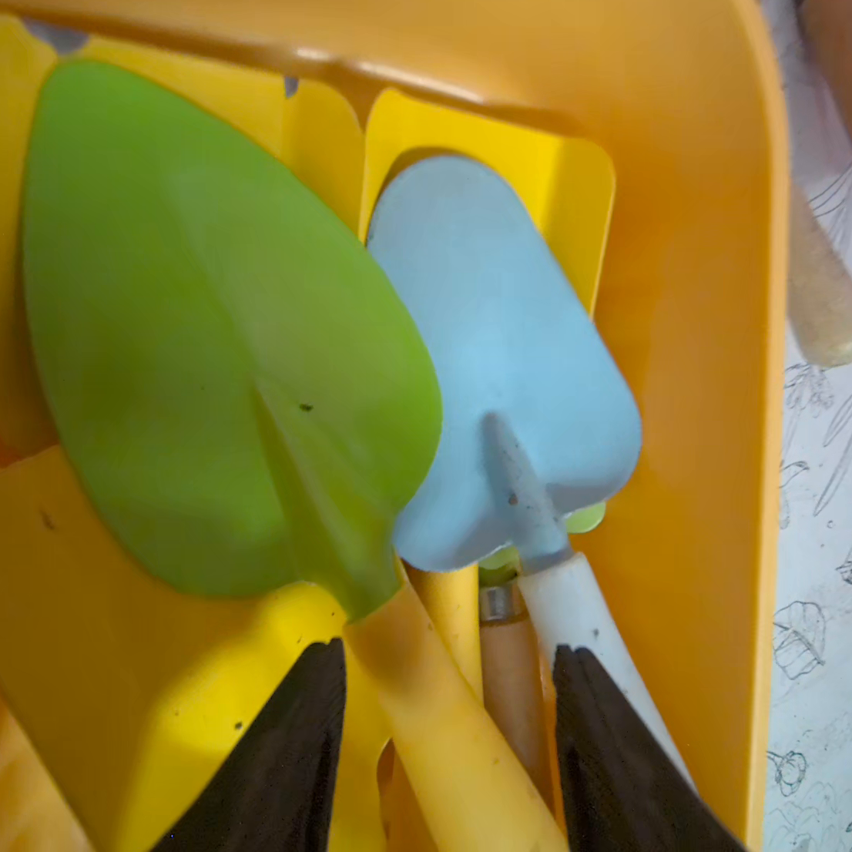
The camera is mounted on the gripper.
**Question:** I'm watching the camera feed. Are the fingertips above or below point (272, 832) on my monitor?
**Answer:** The fingertips appear above point (272, 832) in the photo.

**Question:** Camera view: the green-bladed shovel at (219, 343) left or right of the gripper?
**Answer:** Left, I think.

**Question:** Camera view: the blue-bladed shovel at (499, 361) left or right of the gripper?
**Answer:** Right, I think.

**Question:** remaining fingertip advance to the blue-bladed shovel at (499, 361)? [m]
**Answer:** 0.052m in the pointing direction.

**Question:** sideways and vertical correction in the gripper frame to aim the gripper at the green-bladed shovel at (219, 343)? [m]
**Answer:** Move 0.046m left and 0.048m up.

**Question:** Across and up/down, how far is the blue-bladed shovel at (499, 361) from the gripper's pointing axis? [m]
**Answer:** You'd move 0.011m right and 0.035m up.

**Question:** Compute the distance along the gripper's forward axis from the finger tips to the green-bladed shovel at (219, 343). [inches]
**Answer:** It's 1.3in.

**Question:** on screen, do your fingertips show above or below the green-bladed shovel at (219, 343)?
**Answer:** The fingertips appear below the green-bladed shovel at (219, 343) in the image.

